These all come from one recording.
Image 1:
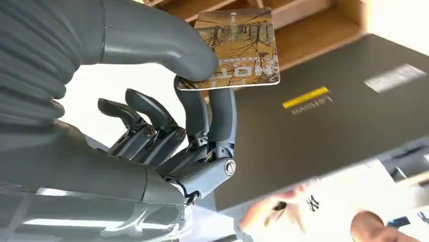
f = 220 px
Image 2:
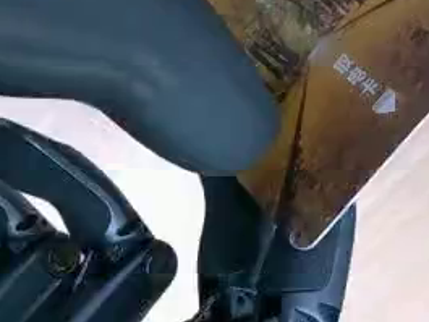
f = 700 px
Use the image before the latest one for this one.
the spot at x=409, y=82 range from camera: 29.8 cm
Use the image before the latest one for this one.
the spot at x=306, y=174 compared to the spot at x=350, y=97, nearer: the spot at x=306, y=174
